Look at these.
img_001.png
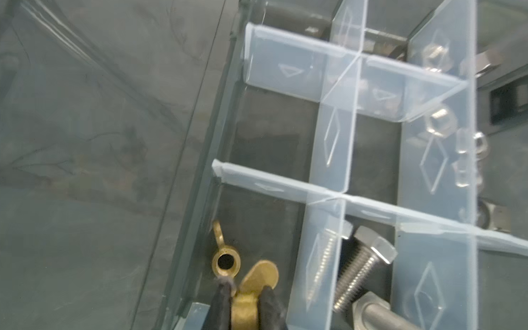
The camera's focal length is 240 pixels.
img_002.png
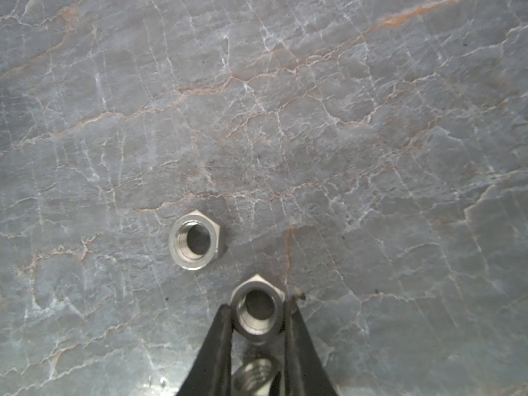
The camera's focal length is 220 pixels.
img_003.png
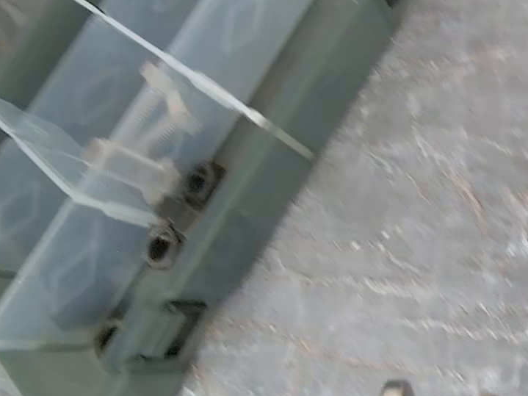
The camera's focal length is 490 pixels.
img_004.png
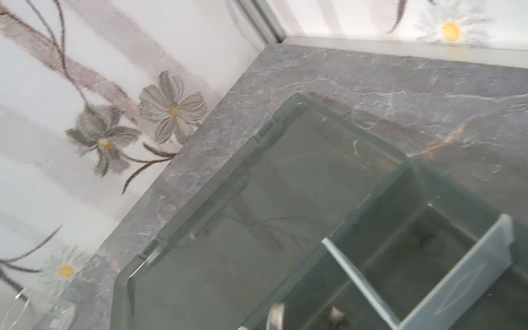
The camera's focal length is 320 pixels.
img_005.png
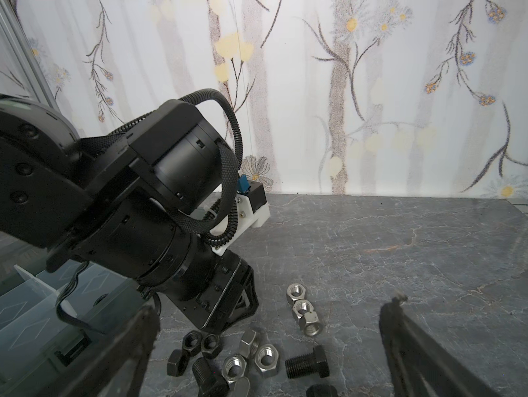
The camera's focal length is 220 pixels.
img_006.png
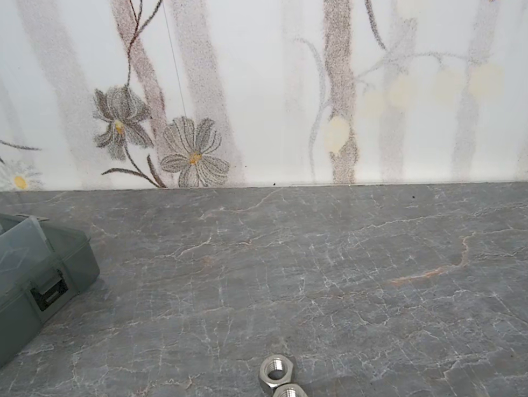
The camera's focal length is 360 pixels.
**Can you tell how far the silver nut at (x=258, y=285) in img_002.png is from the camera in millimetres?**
102 mm

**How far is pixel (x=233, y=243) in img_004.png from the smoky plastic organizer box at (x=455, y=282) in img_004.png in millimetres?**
213 mm

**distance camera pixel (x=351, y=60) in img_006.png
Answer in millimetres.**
452 mm

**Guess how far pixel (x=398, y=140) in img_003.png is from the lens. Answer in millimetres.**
239 mm

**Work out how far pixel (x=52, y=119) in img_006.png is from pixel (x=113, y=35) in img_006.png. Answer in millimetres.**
150 mm

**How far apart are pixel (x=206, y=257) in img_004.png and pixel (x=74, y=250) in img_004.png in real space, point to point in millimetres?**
284 mm

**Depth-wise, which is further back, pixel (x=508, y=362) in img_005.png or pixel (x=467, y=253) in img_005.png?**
pixel (x=467, y=253) in img_005.png

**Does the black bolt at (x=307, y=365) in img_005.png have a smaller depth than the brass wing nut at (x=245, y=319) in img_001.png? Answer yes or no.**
no

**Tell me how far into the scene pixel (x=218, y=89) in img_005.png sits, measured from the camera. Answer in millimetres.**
518 mm

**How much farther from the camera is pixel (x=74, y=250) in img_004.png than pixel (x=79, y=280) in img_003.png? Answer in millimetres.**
216 mm

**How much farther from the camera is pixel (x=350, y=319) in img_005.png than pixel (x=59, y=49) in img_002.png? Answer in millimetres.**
132 mm

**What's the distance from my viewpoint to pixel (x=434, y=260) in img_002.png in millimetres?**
104 mm

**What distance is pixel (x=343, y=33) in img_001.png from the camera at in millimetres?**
158 mm

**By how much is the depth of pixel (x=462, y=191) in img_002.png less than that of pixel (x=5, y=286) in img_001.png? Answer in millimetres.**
24 mm

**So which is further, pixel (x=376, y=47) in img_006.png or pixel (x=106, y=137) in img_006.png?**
pixel (x=106, y=137) in img_006.png

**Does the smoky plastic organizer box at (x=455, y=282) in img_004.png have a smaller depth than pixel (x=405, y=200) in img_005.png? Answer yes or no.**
yes

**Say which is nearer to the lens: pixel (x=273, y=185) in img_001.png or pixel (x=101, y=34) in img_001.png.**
pixel (x=273, y=185) in img_001.png

